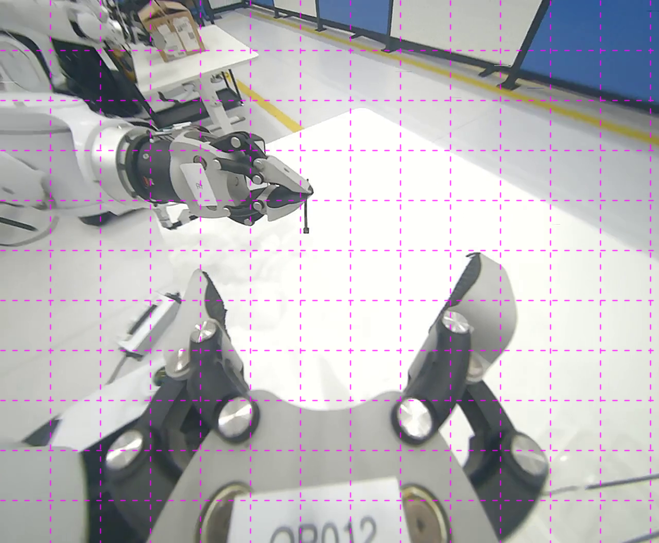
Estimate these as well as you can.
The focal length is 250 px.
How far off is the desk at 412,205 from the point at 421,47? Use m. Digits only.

2.82

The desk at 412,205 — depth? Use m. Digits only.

0.42

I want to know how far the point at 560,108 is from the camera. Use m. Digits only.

1.62

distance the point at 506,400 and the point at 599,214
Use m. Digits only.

1.53

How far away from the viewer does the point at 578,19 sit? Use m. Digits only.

1.43

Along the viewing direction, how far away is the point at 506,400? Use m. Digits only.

0.25

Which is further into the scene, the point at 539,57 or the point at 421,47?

point at 421,47

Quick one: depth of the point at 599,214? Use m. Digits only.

1.18

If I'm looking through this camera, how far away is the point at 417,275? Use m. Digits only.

0.34

